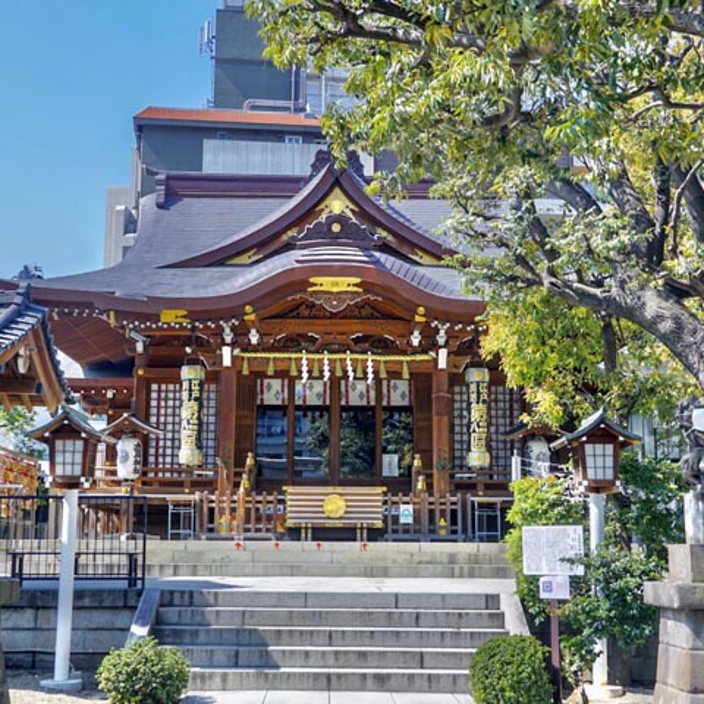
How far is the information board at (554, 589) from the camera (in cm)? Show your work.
Endpoints: (539, 588), (570, 588)
Real size ≈ 32.3 cm
Size in the image = 570 - 539 = 31 px
Focal length ≈ 970 px
Distance from the camera = focal length · real size / size in the image = 970 · 32.3 / 31 = 1010.7 cm
